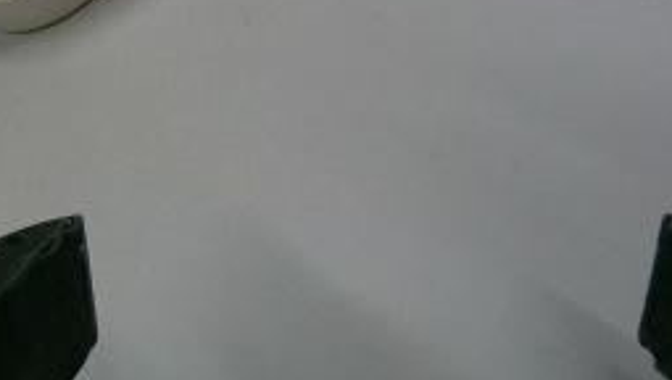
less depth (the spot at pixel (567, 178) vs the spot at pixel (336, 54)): the spot at pixel (567, 178)
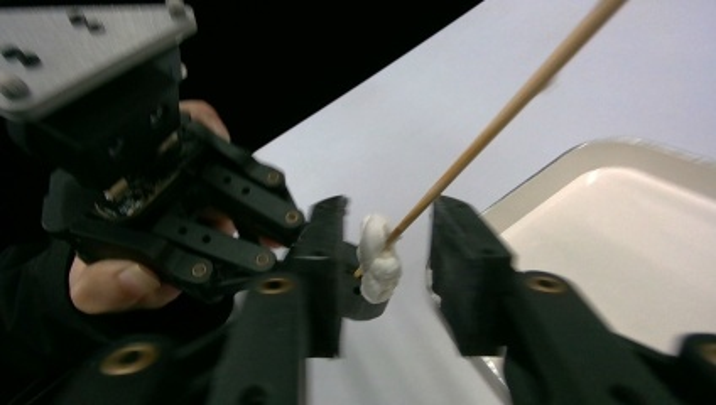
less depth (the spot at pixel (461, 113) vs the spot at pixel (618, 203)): the spot at pixel (618, 203)
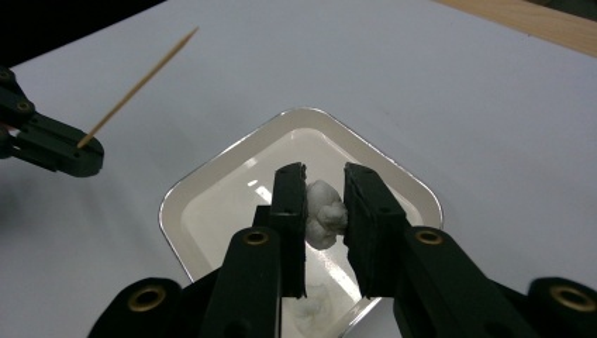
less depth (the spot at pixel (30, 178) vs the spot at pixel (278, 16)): the spot at pixel (30, 178)
